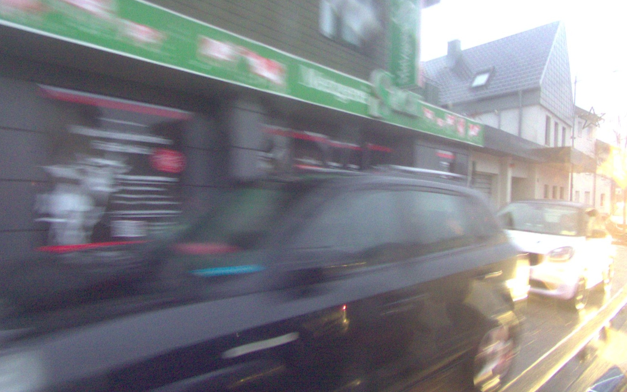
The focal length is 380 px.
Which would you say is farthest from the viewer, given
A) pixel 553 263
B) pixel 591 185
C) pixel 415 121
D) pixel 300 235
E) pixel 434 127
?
pixel 591 185

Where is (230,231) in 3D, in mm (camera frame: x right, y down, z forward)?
(-667, 272, 2953)

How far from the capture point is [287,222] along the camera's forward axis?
341 cm

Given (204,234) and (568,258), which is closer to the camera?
(204,234)

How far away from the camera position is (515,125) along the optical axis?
1725cm

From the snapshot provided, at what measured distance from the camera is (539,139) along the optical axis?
1655 centimetres

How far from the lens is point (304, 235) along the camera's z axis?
320 centimetres

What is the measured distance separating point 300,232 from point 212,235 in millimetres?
764

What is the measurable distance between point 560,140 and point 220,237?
21.2 m

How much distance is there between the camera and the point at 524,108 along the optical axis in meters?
16.9

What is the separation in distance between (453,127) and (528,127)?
29.9 feet

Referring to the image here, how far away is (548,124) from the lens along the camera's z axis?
17.4 metres

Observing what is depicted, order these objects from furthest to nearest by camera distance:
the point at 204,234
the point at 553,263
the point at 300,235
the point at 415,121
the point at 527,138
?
the point at 527,138, the point at 415,121, the point at 553,263, the point at 300,235, the point at 204,234

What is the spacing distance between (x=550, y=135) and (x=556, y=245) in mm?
15045

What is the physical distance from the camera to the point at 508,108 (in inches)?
689

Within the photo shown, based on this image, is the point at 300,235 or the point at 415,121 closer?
the point at 300,235

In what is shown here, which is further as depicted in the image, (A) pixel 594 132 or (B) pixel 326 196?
(A) pixel 594 132

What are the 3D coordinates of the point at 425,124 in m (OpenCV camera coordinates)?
(2.57, -1.59, 8.82)

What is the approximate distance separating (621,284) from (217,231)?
26.2 feet

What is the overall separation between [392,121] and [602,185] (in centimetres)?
3996

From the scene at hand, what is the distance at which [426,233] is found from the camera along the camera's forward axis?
11.0ft

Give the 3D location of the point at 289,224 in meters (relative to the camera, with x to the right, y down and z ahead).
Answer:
(-0.23, 0.25, 3.42)

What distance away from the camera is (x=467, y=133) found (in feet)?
34.1
